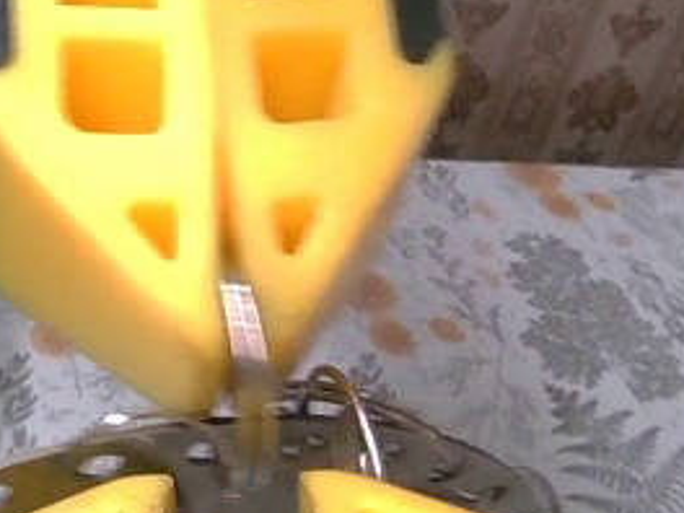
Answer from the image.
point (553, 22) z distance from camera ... 828 mm
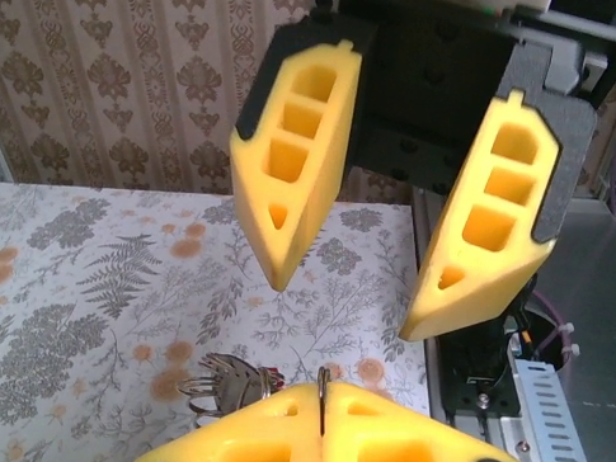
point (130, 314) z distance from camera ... 573 mm
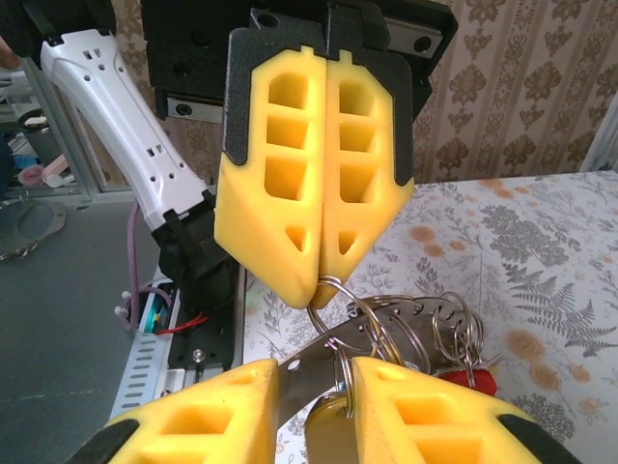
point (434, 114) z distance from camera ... 703 mm
